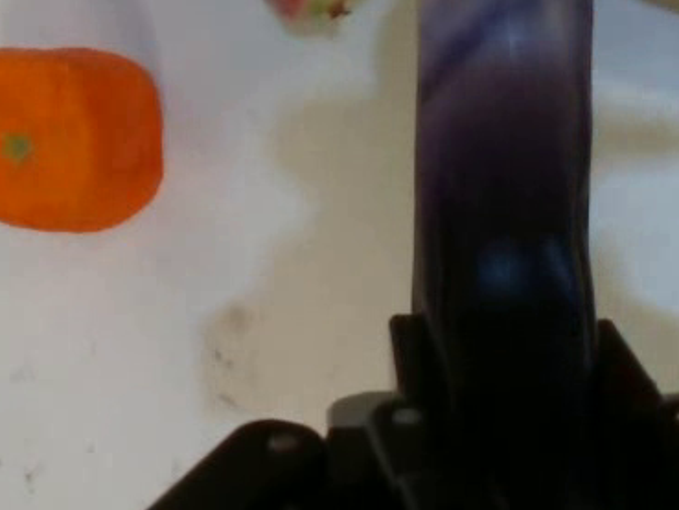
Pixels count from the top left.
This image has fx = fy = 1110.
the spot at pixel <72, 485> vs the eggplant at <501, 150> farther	spot at pixel <72, 485>
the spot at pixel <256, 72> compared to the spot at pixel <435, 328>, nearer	spot at pixel <435, 328>
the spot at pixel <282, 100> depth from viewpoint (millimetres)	347
